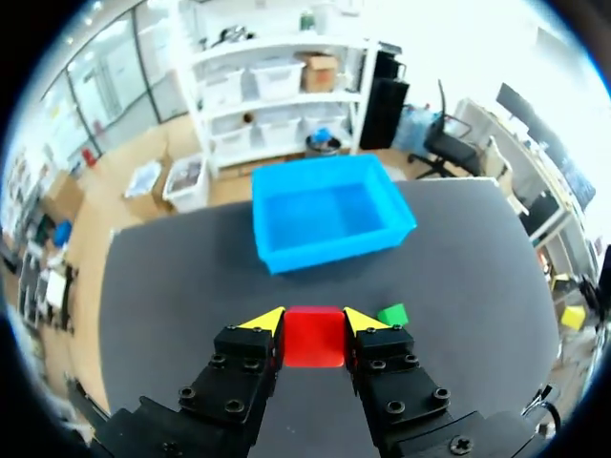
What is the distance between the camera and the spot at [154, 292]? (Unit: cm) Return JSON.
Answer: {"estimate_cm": 26.2}
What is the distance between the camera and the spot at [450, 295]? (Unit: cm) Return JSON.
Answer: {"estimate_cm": 28.8}
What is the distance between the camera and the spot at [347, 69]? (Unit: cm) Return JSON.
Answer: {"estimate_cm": 119.2}
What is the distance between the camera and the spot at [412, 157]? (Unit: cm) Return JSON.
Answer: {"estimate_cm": 155.9}
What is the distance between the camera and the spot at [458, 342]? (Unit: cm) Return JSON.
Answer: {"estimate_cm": 24.1}
